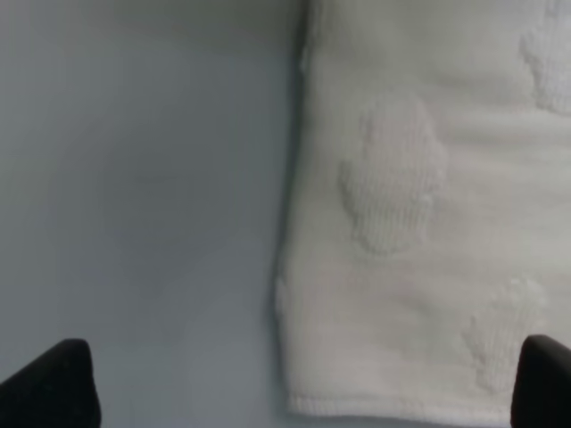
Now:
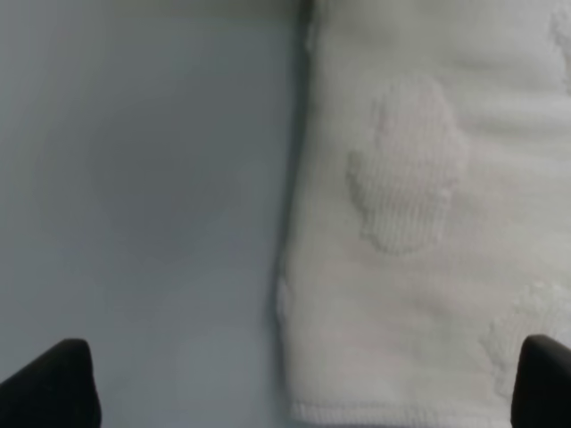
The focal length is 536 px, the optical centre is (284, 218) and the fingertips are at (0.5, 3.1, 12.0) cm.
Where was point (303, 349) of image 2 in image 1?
[299, 344]
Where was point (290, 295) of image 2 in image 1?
[287, 294]
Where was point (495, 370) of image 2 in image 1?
[476, 362]
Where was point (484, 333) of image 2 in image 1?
[466, 328]
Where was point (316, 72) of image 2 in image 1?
[309, 90]
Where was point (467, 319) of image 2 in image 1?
[450, 315]
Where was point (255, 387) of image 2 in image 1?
[255, 382]
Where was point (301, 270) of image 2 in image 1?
[297, 271]
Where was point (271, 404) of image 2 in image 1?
[270, 398]
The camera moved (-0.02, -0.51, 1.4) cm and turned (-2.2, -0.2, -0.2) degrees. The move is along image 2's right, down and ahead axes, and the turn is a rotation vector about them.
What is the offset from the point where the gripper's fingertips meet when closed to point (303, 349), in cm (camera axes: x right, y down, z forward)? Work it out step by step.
In image 1: (299, 344)
Lens distortion: small
With the camera's turn undone = (299, 344) rotated by (2.2, 0.2, 0.2) degrees = (300, 323)
Parallax in y = 323 - 349 = -26 px
Pixels from centre = 323 - 218 = 105 px
Depth = (focal length * move down - pixels from centre * move ahead) / parallax = (536 * (-0.51) - 105 * 1.4) / (-26) = (-273.36 - 147) / (-26) = -420.36 / (-26) = 16.2 cm
Right of the camera = (x - centre x) * depth / focal length = (303 - 284) * 16.2 / 536 = 0.6 cm
Down from the camera = (y - centre y) * depth / focal length = (349 - 218) * 16.2 / 536 = 4.0 cm
Offset = (right, down, depth) - fingertips = (0.6, 4.0, 16.2) - (0.5, 3.1, 12.0) = (0.1, 0.9, 4.2) cm
Would the fingertips close on that exact spot? no
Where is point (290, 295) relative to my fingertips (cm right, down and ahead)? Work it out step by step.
In image 1: (287, 294)
Lens distortion: small
With the camera's turn undone = (287, 294) rotated by (2.2, 0.2, 0.2) degrees = (289, 273)
Parallax in y = 273 - 295 = -22 px
Pixels from centre = 273 - 218 = 55 px
Depth = (focal length * move down - pixels from centre * move ahead) / parallax = (536 * (-0.51) - 55 * 1.4) / (-22) = (-273.36 - 77) / (-22) = -350.36 / (-22) = 15.9 cm
Right of the camera = (x - centre x) * depth / focal length = (290 - 284) * 15.9 / 536 = 0.2 cm
Down from the camera = (y - centre y) * depth / focal length = (295 - 218) * 15.9 / 536 = 2.3 cm
Offset = (right, down, depth) - fingertips = (0.2, 2.3, 15.9) - (0.5, 3.1, 12.0) = (-0.3, -0.8, 3.9) cm
Would the fingertips close on that exact spot? no
